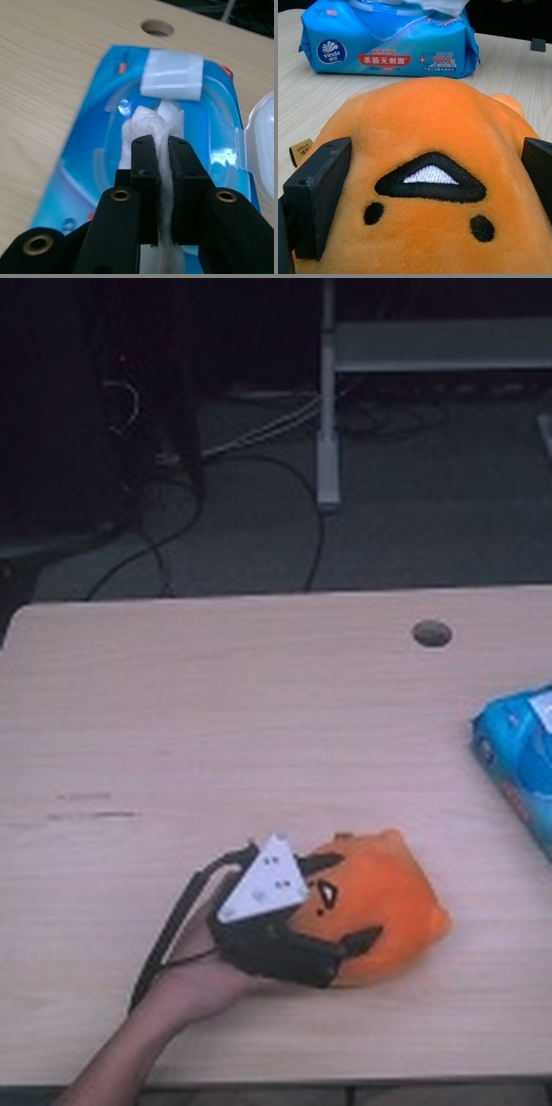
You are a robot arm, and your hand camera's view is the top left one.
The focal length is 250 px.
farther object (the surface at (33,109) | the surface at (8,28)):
the surface at (8,28)
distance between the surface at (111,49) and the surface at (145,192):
6.3 inches
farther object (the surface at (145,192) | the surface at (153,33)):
the surface at (153,33)
